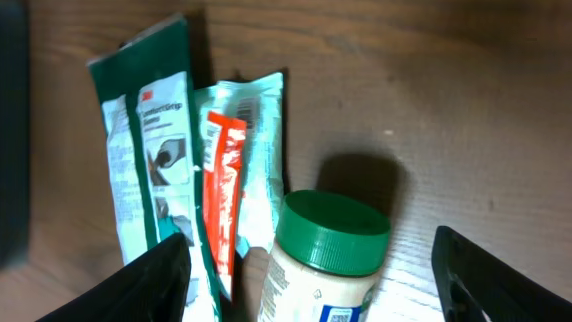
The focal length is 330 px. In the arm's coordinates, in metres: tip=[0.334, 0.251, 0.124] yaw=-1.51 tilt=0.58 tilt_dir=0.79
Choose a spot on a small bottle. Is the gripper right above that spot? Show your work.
Small bottle: at (333, 232)
Spot straight below the gripper: (386, 192)
Gap right in the image ≈ -0.015 m
Gap up in the image ≈ -0.012 m
Image right, in the arm's axes = (cos(yaw), sin(yaw)) = (cos(-1.51), sin(-1.51)) = (0.061, -0.998)
Image up, in the arm's axes = (-sin(yaw), cos(yaw)) = (0.998, 0.061)
Move = gap right × image right + gap up × image up = -0.015 × (0.061, -0.998) + (-0.012) × (0.998, 0.061) = (-0.013, 0.014) m
Target = tip + move = (0.334, 0.251) + (-0.013, 0.014) = (0.321, 0.265) m
Distance to move = √((-0.013)² + 0.014²) = 0.019 m
Lined up (within 0.02 m)? 0.019 < 0.02, so yes
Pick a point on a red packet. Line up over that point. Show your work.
Red packet: at (224, 133)
Spot straight below the gripper: (386, 192)
Gap right in the image ≈ -0.098 m
Gap up in the image ≈ 0.039 m
Image right, in the arm's axes = (cos(yaw), sin(yaw)) = (cos(-1.51), sin(-1.51)) = (0.061, -0.998)
Image up, in the arm's axes = (-sin(yaw), cos(yaw)) = (0.998, 0.061)
Move = gap right × image right + gap up × image up = -0.098 × (0.061, -0.998) + 0.039 × (0.998, 0.061) = (0.033, 0.100) m
Target = tip + move = (0.334, 0.251) + (0.033, 0.100) = (0.367, 0.351) m
Distance to move = √(0.033² + 0.100²) = 0.105 m
Lined up before the move (within 0.02 m)? 0.105 ≥ 0.02, so no
